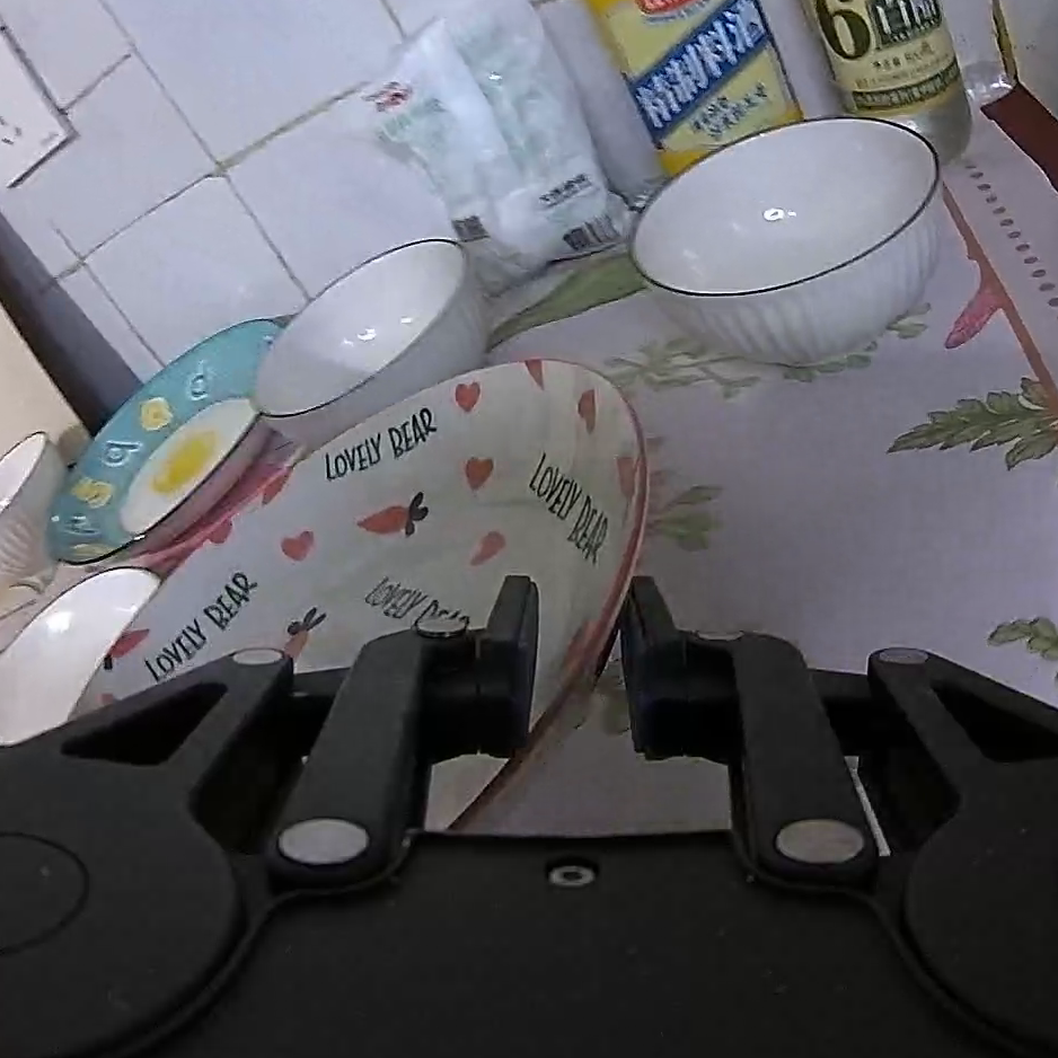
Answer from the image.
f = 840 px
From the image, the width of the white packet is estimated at 8cm.
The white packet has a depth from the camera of 40cm.
